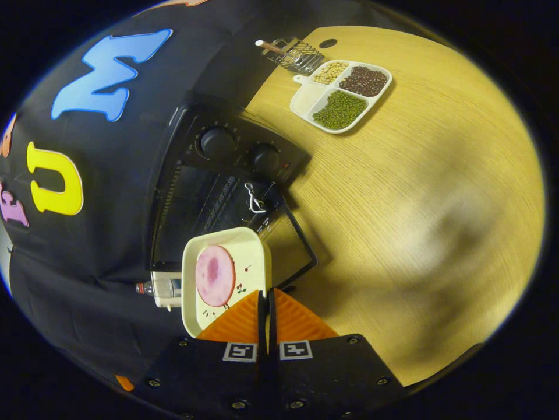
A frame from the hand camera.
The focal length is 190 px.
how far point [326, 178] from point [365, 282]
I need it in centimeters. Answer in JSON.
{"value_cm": 15.9}
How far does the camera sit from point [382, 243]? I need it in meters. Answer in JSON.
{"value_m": 0.179}
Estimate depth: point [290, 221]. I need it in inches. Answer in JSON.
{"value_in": 9.3}
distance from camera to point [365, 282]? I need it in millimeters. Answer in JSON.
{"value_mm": 183}
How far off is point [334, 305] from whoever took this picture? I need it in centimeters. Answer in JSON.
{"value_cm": 20.5}
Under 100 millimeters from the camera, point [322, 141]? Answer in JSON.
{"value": false}
